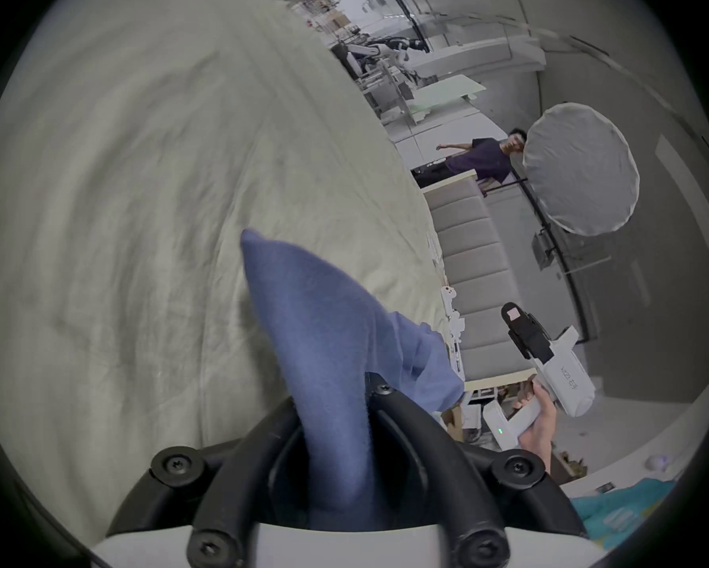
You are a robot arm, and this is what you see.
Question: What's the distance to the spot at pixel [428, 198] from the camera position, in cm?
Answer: 128 centimetres

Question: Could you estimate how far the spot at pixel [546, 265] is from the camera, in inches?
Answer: 186 inches

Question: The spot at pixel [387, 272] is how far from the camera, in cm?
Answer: 35 centimetres

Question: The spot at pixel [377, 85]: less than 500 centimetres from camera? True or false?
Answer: True

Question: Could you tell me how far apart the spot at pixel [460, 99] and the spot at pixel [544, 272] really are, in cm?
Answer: 481 centimetres

